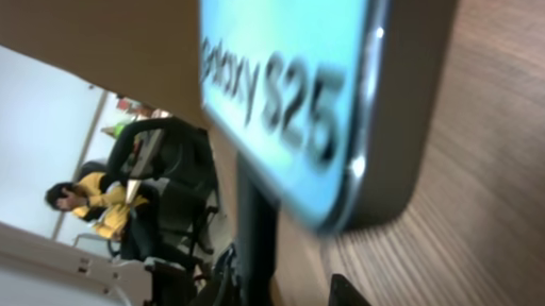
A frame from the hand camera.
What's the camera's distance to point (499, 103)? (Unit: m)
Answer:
Roughly 0.258 m from the viewpoint.
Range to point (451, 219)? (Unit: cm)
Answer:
That's 26.1 cm.
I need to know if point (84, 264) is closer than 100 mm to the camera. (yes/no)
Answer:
no
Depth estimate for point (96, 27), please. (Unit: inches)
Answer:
25.8 in from the camera.
